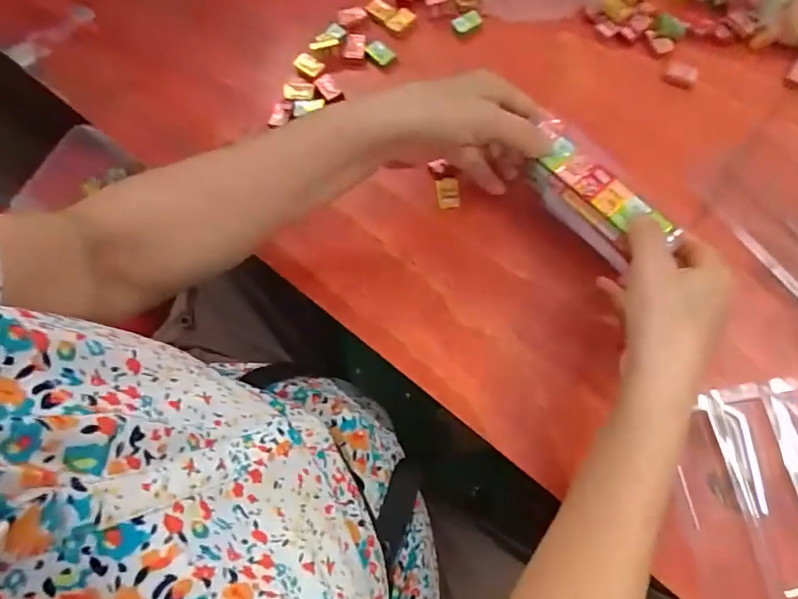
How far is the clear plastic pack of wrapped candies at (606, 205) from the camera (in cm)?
34.8
